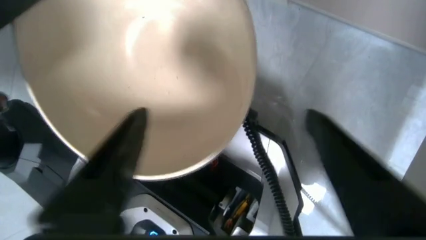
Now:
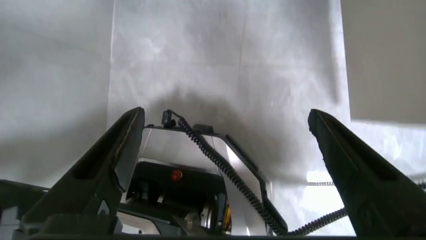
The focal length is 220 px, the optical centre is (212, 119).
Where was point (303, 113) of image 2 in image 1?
[327, 187]
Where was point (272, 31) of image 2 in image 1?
[338, 89]
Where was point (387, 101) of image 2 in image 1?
out of view
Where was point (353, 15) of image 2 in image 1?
out of view
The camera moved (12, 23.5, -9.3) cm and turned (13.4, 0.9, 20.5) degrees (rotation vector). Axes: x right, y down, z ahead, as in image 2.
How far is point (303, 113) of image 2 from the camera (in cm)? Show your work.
Same point in image 1: (327, 187)
Lens distortion: small
Without the rotation = (327, 187) rotated by (-13.4, -0.9, -20.5) degrees = (359, 197)
Shift in y = 197 - 113 = 84 px
Pixels from centre = 197 - 119 = 78 px
Depth = (focal length × move down - pixels from centre × move ahead) / shift = (220 × 23.5 - 78 × (-9.3)) / 84 = (5170 - (-725.4)) / 84 = 5895.4 / 84 = 70.2 cm
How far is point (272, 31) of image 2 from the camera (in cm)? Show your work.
Same point in image 1: (338, 89)
Lens distortion: small
Without the rotation = (338, 89) rotated by (-13.4, -0.9, -20.5) degrees = (321, 99)
Shift in y = 99 - 31 = 68 px
Pixels from centre = 99 - 119 = -20 px
Depth = (focal length × move down - pixels from centre × move ahead) / shift = (220 × 23.5 - (-20) × (-9.3)) / 68 = (5170 - 186) / 68 = 4984 / 68 = 73.3 cm
